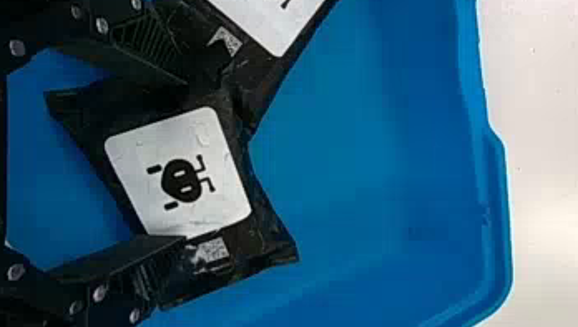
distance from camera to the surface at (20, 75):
18.7 cm
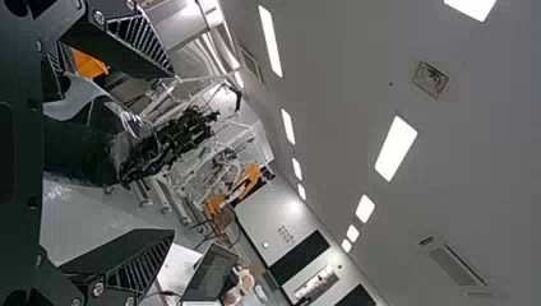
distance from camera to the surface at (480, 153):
215.2 cm
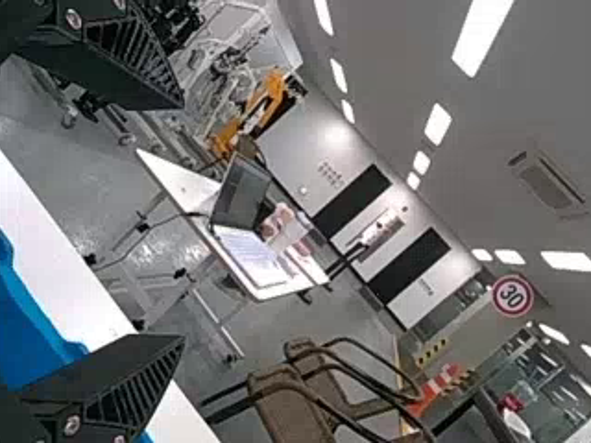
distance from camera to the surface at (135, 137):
385.8 cm
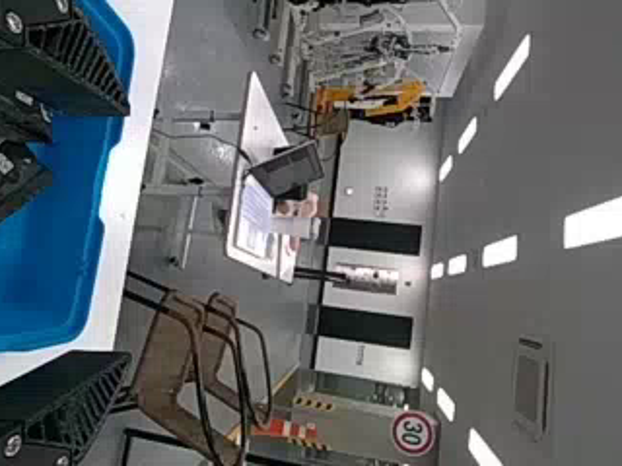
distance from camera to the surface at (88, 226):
40.6 cm
